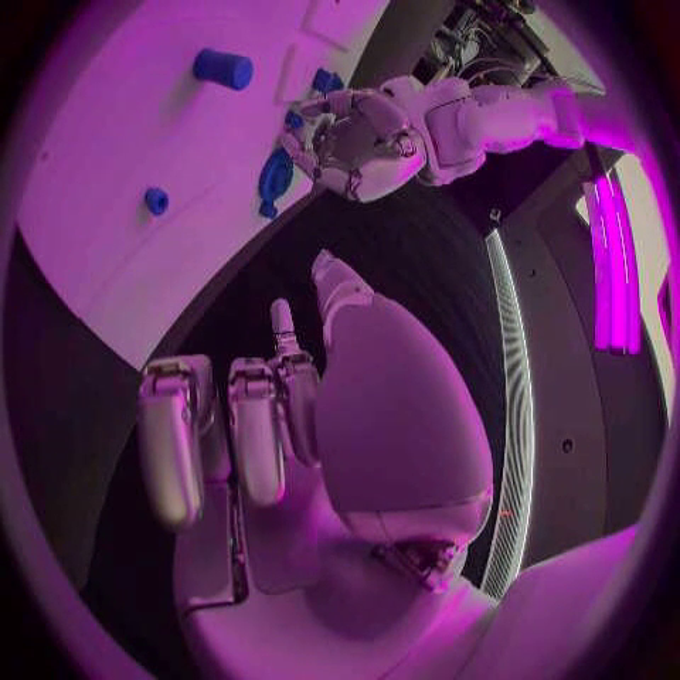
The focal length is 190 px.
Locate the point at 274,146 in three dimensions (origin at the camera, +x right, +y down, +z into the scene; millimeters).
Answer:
(-72, -180, 173)

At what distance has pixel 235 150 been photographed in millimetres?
130

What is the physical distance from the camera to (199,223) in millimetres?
143

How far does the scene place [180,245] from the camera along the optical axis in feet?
0.440

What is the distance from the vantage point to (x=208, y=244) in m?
0.174

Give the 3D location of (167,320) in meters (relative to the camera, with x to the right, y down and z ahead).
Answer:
(-0.188, -0.016, 0.164)

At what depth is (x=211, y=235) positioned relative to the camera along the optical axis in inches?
6.73

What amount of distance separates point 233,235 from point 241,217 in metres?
0.022

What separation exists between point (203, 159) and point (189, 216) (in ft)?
0.139

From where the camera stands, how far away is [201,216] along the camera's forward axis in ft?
0.462

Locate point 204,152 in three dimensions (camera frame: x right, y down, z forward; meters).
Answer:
(-0.104, -0.118, 0.101)

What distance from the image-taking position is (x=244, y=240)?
0.790 ft

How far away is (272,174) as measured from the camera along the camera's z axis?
19.2 centimetres

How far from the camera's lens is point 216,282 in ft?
0.812
